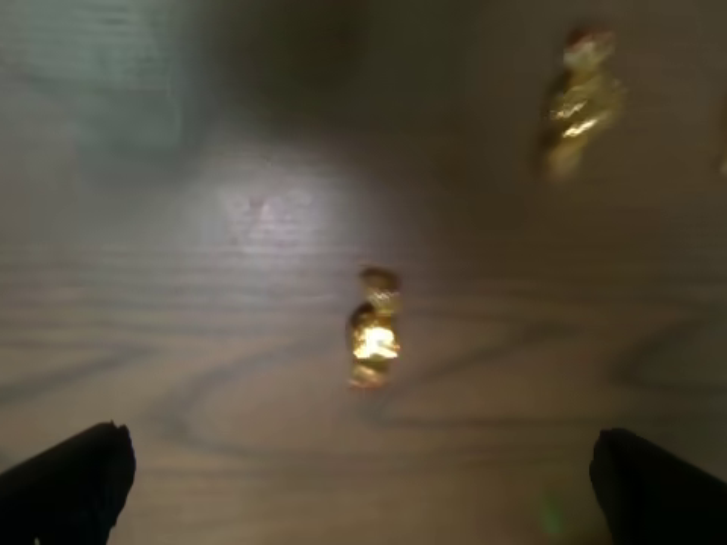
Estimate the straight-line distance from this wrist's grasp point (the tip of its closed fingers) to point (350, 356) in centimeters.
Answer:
13.0

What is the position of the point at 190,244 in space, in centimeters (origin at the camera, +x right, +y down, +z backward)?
(-6.8, -1.1, -19.5)

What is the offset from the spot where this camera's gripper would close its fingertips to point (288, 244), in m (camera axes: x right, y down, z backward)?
(-0.031, -0.043, -0.102)

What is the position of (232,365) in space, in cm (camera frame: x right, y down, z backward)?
(-5.8, 4.2, -22.1)

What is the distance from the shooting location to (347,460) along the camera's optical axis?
0.26 m

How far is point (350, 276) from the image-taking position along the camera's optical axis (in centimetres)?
21.1

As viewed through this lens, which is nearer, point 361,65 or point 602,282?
point 361,65

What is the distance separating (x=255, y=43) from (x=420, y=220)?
0.296 ft

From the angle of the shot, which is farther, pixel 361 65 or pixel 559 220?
pixel 559 220

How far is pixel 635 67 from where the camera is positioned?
0.19m

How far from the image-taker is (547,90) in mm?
190

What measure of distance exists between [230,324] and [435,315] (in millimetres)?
91

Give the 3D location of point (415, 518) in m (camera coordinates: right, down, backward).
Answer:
(0.030, 0.142, -0.283)

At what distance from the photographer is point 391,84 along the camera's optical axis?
18.1 centimetres

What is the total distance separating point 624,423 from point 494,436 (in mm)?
78

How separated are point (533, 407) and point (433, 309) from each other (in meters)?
0.09

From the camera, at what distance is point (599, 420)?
0.895 ft

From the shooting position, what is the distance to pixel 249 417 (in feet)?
0.77

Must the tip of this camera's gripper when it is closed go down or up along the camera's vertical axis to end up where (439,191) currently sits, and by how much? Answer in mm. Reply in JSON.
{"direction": "up", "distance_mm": 64}

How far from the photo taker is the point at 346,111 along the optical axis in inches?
7.19

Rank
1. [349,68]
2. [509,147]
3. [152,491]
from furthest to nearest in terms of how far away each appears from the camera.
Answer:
[152,491] → [509,147] → [349,68]

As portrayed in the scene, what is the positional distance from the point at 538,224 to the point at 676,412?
15.9 centimetres

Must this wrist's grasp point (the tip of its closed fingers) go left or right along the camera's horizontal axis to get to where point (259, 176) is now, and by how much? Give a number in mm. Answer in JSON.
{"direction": "left", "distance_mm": 40}

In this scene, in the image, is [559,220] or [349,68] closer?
[349,68]

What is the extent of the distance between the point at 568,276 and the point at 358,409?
0.12 metres

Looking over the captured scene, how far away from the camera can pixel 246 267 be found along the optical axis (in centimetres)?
20.3

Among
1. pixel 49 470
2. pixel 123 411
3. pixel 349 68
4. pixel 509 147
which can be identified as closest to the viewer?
pixel 49 470
